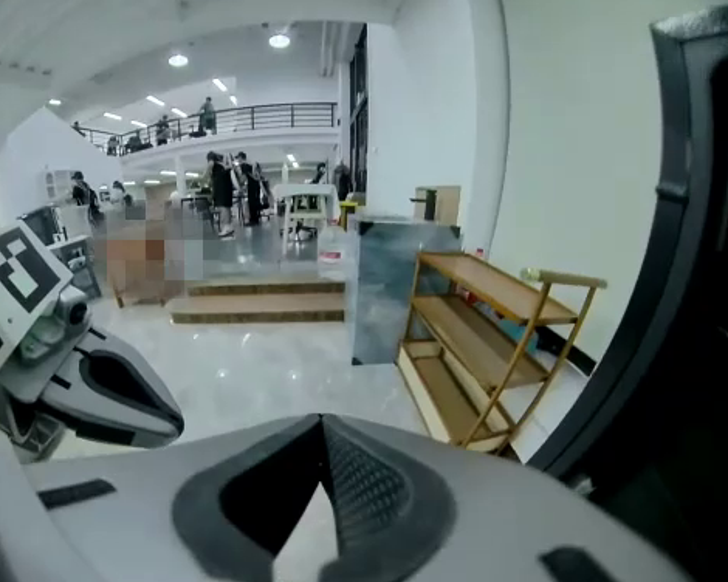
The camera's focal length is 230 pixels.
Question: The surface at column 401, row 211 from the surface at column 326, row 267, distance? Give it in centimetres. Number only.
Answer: 84.7

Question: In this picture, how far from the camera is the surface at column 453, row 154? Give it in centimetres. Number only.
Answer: 122.6

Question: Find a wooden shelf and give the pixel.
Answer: column 487, row 322

